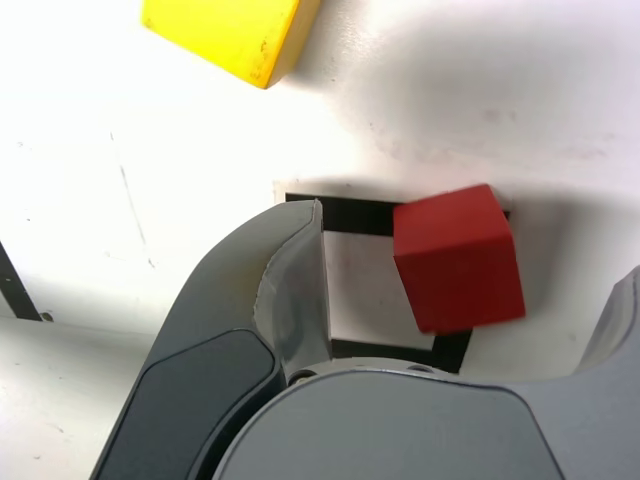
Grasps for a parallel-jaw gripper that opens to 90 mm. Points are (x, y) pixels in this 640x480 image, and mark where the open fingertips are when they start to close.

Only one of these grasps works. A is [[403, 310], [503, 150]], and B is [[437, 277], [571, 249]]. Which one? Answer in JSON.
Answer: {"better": "A", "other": "finger_hits_object"}

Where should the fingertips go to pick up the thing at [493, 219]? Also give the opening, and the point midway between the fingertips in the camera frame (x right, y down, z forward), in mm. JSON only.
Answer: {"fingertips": [[380, 261], [530, 226]], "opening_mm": 62, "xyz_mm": [57, 2, 164]}

